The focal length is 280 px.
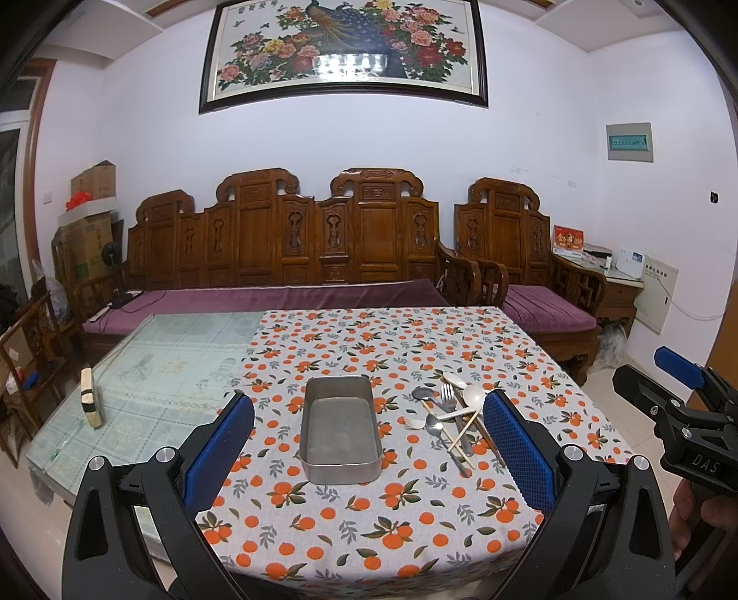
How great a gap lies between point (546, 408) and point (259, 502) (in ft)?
1.90

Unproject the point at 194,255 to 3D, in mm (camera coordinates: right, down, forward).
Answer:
(-1086, -366, 1509)

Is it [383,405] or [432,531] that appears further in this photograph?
[383,405]

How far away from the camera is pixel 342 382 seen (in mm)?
544

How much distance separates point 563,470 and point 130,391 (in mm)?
813

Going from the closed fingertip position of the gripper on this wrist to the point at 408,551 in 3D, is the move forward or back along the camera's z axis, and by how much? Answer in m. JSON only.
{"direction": "forward", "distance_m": 0.139}

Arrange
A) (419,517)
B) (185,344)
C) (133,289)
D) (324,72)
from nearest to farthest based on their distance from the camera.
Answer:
1. (419,517)
2. (185,344)
3. (324,72)
4. (133,289)

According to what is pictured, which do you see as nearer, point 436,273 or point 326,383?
point 326,383

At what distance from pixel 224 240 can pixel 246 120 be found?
2.529 ft

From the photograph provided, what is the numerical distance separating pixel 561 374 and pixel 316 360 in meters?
0.64

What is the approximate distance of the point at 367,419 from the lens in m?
0.51

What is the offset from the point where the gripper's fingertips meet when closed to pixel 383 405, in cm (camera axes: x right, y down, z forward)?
(3.1, 14.6, 41.4)

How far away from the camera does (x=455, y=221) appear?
160.0cm

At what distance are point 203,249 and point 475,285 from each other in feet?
5.03

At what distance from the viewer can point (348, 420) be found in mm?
501

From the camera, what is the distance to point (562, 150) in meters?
1.41

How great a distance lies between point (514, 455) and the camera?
81 millimetres

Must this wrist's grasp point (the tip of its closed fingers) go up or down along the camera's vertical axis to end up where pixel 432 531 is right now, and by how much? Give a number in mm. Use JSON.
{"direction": "down", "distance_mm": 261}

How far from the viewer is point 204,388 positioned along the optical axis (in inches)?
22.33

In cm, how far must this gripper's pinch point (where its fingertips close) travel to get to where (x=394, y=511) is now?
31.8

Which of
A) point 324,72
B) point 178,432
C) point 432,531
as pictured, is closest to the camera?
point 432,531

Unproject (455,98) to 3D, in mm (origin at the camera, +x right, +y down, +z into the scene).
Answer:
(525, -1309, 1294)

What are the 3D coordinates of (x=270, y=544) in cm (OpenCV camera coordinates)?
(-13.1, 30.6, 26.7)

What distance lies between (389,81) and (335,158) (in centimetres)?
59.8

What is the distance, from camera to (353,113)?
134.4 centimetres

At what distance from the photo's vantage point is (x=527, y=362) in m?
0.67

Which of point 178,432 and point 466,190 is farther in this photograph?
point 466,190
